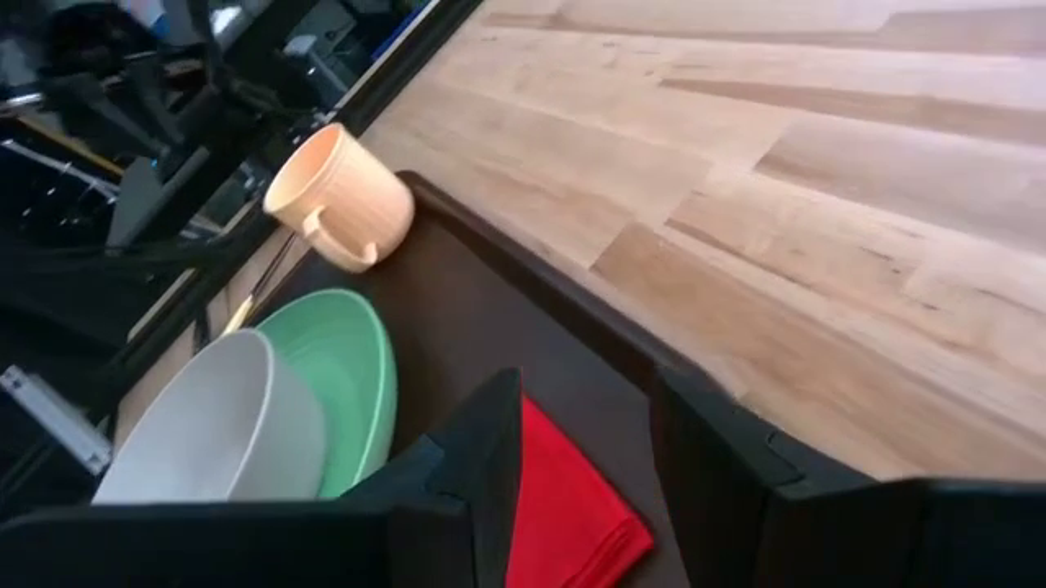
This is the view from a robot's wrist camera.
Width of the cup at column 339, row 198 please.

About 116mm.

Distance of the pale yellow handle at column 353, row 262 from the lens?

About 390mm.

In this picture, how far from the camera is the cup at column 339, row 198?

About 387mm.

